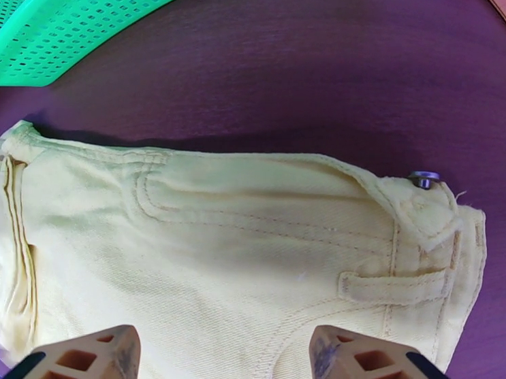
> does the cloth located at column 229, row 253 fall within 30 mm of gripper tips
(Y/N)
N
